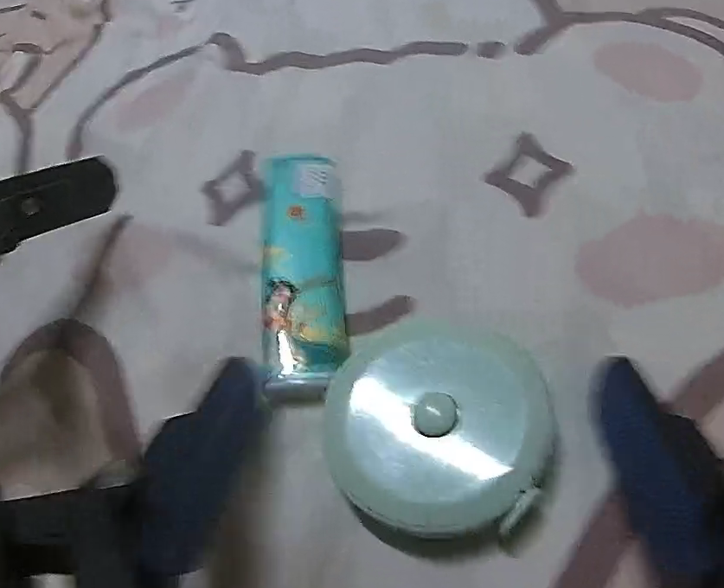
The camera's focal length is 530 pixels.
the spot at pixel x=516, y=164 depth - 6 inches.
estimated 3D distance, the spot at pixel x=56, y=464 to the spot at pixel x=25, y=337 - 2 inches.
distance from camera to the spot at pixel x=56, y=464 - 5 inches.
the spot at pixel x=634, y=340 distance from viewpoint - 5 inches.
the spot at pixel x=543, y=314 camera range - 5 inches.
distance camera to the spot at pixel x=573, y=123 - 6 inches.
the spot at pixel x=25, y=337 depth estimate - 6 inches.
